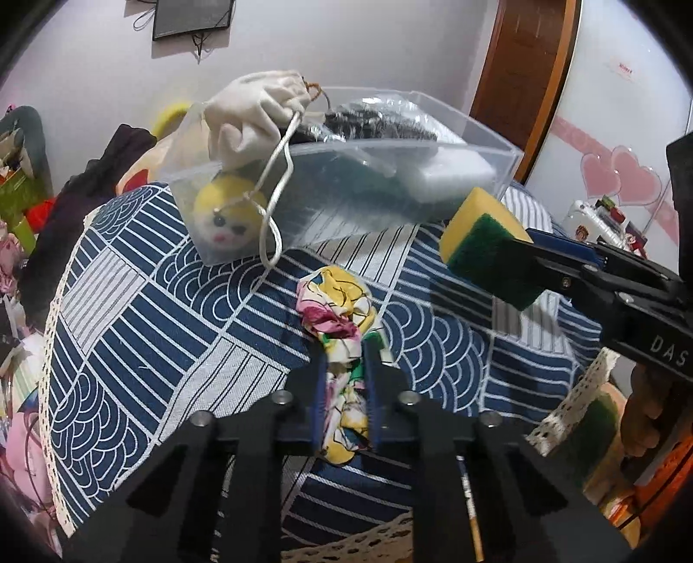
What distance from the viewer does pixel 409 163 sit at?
0.148 metres

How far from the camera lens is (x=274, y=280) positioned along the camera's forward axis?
0.159m

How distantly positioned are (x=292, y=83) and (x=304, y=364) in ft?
0.520

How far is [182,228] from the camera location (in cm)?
17.3

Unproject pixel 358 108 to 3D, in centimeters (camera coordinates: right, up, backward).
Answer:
(0.8, 12.1, -15.9)

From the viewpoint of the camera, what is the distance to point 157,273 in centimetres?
14.7

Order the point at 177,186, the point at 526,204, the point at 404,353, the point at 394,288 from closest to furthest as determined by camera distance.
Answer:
the point at 177,186 → the point at 404,353 → the point at 394,288 → the point at 526,204

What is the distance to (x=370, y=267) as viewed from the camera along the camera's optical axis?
0.174 meters

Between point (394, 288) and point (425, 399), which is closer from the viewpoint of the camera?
point (425, 399)

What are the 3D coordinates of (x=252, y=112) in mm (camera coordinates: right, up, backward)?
(-42, 74, -96)

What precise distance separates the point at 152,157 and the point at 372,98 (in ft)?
1.539

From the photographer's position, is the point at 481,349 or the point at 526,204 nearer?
the point at 481,349

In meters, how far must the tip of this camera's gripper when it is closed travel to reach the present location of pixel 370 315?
0.021

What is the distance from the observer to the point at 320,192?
143 millimetres

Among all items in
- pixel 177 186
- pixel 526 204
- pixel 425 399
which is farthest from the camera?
pixel 526 204

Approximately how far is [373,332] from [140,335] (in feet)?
0.440

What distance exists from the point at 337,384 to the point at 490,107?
231.6cm

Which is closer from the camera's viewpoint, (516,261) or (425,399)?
(425,399)

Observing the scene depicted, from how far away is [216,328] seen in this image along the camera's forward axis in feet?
0.438

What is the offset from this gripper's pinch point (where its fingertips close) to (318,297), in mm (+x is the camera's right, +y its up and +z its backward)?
(-13, 27, 8)

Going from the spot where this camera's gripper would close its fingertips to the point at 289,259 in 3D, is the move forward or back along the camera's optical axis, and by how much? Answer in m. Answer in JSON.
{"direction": "forward", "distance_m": 0.038}

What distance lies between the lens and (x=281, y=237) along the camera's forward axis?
0.528 ft

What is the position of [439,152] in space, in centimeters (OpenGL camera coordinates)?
(5.9, 8.0, -14.7)

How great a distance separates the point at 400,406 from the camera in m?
0.077

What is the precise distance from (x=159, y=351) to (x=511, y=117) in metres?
2.241

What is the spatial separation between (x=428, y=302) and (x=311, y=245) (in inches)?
3.32

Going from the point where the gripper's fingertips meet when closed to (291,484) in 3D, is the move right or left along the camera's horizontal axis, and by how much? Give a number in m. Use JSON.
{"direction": "left", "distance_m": 0.023}
